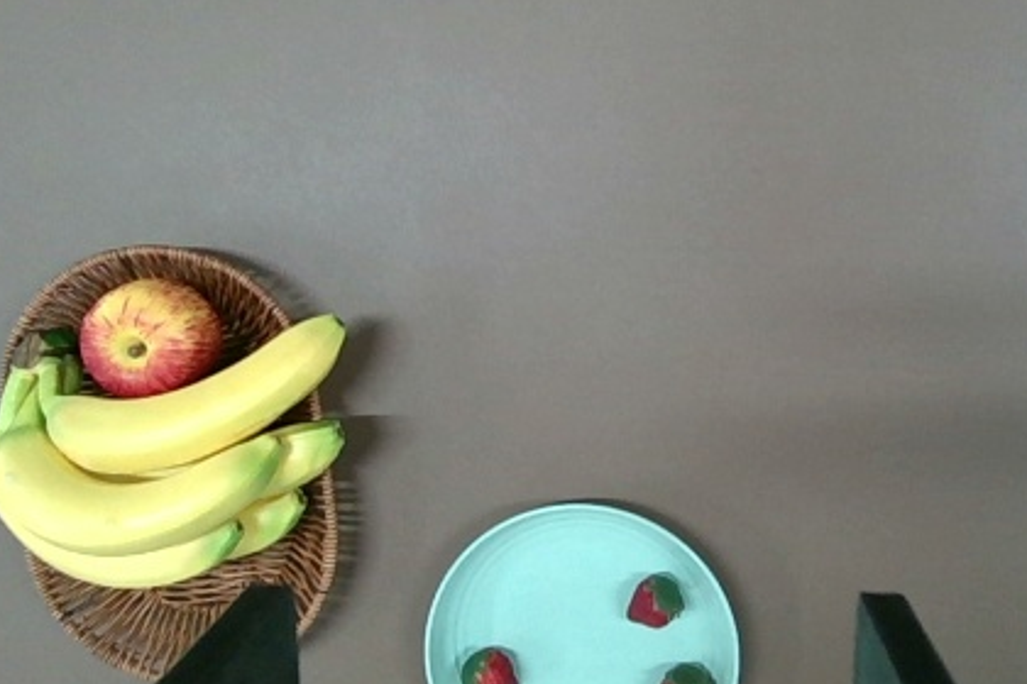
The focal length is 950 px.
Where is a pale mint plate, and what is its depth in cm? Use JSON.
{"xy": [541, 585], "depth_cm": 61.3}
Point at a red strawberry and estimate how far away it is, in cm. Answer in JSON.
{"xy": [656, 607], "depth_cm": 58.7}
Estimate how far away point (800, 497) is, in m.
0.605
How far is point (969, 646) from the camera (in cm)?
60.7
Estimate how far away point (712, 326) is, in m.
0.599
